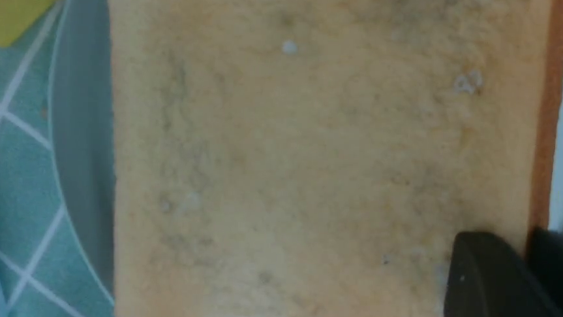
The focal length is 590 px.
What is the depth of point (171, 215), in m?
0.144
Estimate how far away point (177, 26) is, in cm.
13.6
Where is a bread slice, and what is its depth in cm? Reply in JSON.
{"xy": [314, 116], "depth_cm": 12.9}
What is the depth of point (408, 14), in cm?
11.9
